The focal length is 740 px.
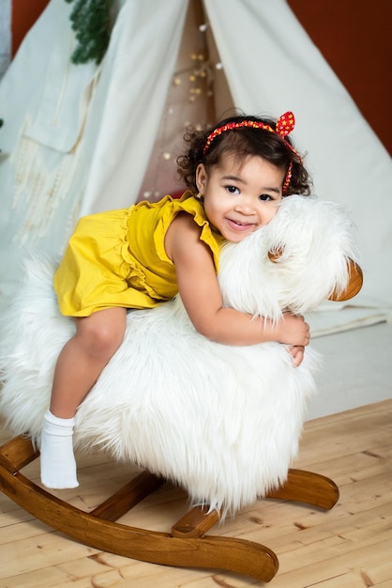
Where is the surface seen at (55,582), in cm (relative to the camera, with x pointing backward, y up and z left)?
(-133, -52, 25)

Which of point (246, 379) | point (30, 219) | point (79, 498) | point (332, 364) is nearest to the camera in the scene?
point (246, 379)

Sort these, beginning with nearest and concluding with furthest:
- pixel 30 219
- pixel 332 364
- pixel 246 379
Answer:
pixel 246 379, pixel 332 364, pixel 30 219

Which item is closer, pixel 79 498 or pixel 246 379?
pixel 246 379

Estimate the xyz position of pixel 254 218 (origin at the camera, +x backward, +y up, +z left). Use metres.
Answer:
(-1.40, 0.14, -0.11)

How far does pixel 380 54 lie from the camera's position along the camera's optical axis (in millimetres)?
3367

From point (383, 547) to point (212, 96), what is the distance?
219cm

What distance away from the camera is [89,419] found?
142cm

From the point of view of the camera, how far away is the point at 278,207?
4.57 feet

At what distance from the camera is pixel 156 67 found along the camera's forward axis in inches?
98.4

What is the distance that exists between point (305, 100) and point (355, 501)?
1.57 meters

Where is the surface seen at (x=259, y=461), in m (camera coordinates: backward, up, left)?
(-1.36, -0.31, -0.12)

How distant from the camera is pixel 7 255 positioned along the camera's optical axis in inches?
111

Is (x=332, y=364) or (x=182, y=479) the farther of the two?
(x=332, y=364)

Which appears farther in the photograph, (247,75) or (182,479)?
(247,75)

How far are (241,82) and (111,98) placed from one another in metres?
0.49

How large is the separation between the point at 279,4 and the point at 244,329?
5.31 ft

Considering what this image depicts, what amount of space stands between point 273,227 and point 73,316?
426 mm

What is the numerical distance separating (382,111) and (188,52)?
101cm

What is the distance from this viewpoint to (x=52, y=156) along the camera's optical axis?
2.75 metres

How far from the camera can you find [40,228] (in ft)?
9.09

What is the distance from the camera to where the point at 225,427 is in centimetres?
133

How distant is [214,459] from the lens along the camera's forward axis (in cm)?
135
